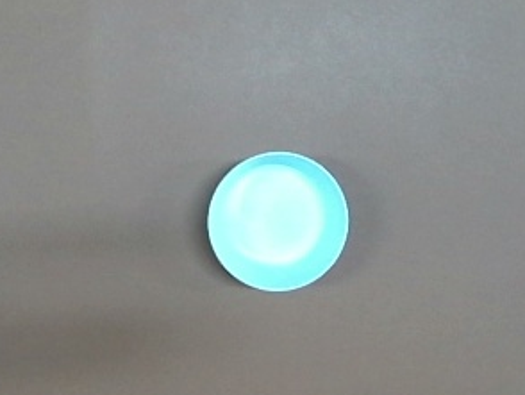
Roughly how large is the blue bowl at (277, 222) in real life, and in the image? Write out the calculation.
True size ≈ 12.5 cm
Edge pixels: (206, 222), (349, 222)
Apparent size = 349 - 206 = 143 px
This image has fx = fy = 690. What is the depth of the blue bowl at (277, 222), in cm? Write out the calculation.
Depth = focal length * true size / apparent size = 690 * 12.5 / 143 = 60.3 cm
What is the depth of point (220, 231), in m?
0.611
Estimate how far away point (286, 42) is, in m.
0.607
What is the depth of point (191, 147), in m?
0.620
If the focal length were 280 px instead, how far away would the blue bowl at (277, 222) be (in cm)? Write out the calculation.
Depth = focal length * true size / apparent size = 280 * 12.5 / 143 = 24.5 cm
